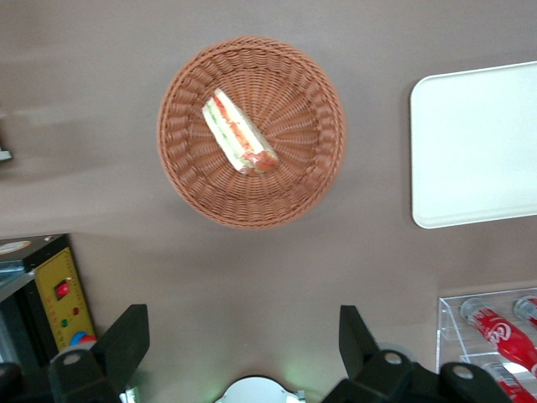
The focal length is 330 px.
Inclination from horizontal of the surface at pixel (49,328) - 80 deg
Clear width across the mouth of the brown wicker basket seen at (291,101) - 27 cm
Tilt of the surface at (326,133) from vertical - 27 deg
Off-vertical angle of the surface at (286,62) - 24 deg
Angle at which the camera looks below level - 75 deg
